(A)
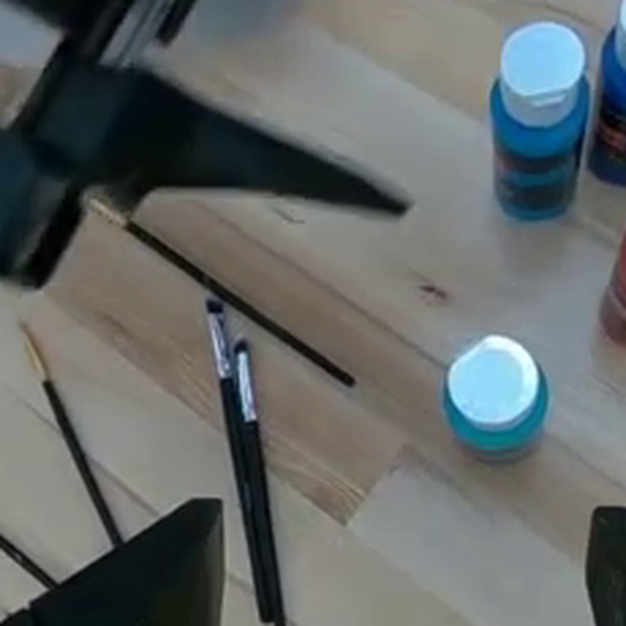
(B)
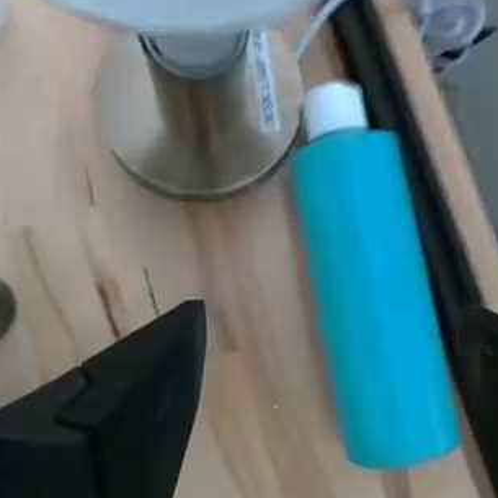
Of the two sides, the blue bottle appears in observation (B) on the right.
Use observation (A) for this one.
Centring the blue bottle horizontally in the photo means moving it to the left.
